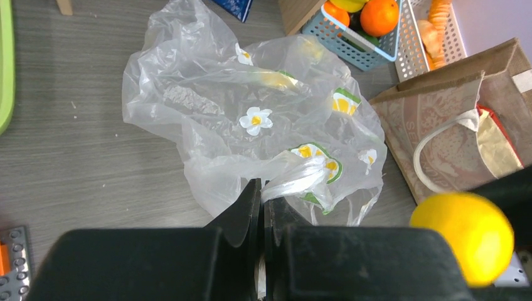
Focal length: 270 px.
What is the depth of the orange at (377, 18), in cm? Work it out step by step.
True size ≈ 7.7 cm
Edge pixels: (360, 18), (398, 18)
Size in the image = 398 - 360 = 38 px
Depth = focal length · true size / size in the image = 270 · 7.7 / 38 = 54.7 cm
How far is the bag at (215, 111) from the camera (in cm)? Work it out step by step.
True size ≈ 29.5 cm
Edge pixels: (124, 82), (383, 164)
Size in the image = √((383 - 124)² + (164 - 82)²) = 272 px
Depth = focal length · true size / size in the image = 270 · 29.5 / 272 = 29.3 cm
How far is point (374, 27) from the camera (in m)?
0.561
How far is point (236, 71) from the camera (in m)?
0.304
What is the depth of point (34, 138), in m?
0.345
